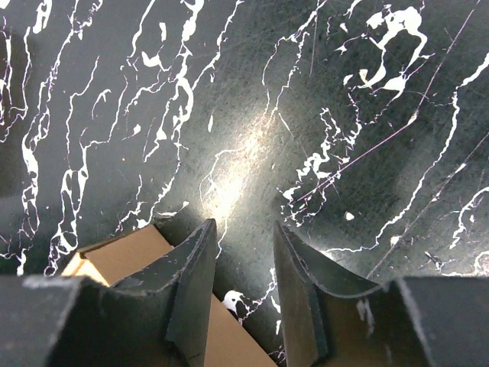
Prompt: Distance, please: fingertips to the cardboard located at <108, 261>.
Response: about 8.8 cm

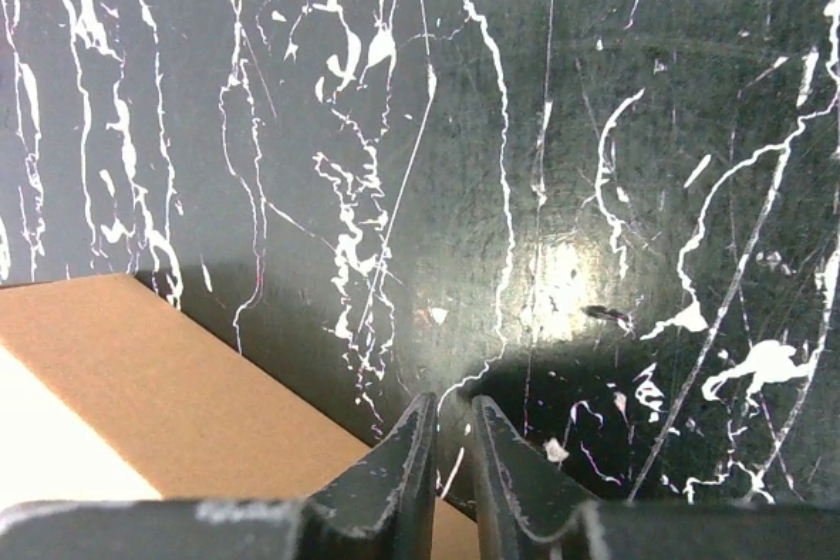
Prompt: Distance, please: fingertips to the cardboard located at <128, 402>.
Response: about 9.3 cm

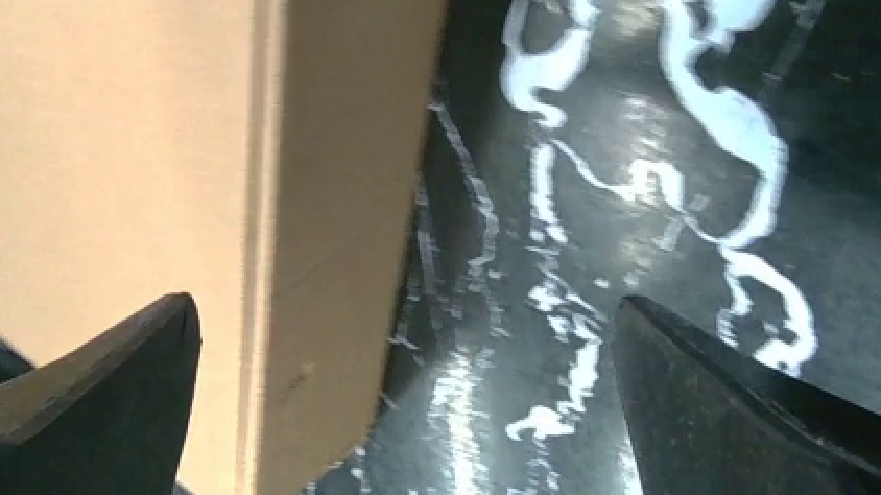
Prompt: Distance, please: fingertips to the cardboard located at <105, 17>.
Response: about 9.5 cm

